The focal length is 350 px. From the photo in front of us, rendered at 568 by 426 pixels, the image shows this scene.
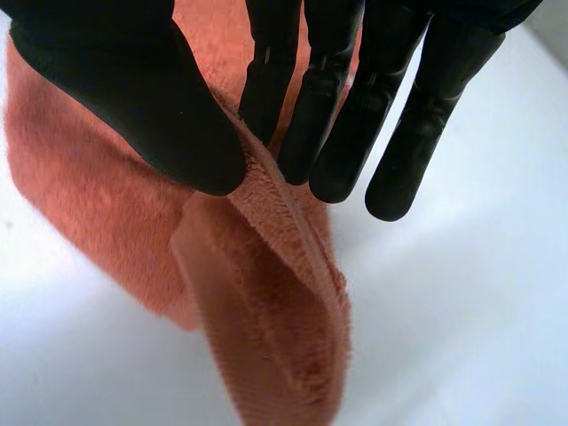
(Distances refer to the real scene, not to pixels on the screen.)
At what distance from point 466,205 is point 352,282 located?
13.7 centimetres

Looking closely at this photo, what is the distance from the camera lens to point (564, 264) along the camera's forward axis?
12.38 inches

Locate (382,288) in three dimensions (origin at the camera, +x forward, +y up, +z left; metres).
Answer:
(0.253, -0.057, -0.074)

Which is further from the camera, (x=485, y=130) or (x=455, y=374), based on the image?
(x=485, y=130)

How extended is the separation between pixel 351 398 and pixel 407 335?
2.40 inches

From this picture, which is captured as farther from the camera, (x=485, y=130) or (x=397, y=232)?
(x=485, y=130)

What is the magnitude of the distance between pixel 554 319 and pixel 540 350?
3.3cm

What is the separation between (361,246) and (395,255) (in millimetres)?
28

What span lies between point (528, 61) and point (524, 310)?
0.42 metres

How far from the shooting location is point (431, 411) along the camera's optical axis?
22.4 cm

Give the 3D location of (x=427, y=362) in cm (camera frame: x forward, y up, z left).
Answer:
(23.9, -10.5, -10.1)

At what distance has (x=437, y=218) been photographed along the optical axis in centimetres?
28.8

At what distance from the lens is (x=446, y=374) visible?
0.24 m

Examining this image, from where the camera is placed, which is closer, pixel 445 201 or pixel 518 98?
pixel 445 201

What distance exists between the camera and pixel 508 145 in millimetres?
375

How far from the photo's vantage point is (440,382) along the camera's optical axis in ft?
0.77

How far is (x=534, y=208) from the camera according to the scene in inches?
13.31

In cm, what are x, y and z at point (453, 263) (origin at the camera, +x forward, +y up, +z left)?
(27.7, -4.2, -13.7)

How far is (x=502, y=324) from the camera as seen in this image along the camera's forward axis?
0.876 ft

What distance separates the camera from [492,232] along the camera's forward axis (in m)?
0.30

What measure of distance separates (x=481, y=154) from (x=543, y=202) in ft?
0.26
